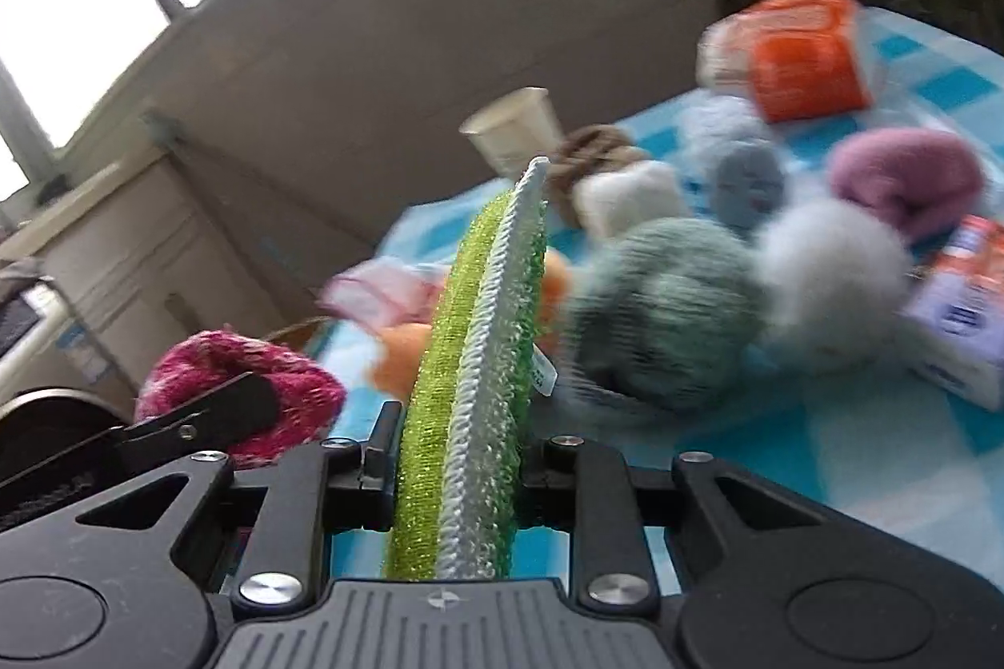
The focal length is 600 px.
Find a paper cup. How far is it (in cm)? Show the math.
Position in the image: (515, 129)
Endpoints: (482, 156), (551, 105)
Span in the image = √((551 - 482)² + (156 - 105)²) = 86 px
True span ≈ 7.8 cm
Distance from the camera = focal length · true span / span in the image = 600 · 7.8 / 86 = 54.4 cm
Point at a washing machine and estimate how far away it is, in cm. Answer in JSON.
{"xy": [9, 385], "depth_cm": 78.7}
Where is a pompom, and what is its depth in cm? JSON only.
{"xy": [831, 266], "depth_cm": 20.9}
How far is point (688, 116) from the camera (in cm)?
36.6
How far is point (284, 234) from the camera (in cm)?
147.4
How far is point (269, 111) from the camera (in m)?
1.299
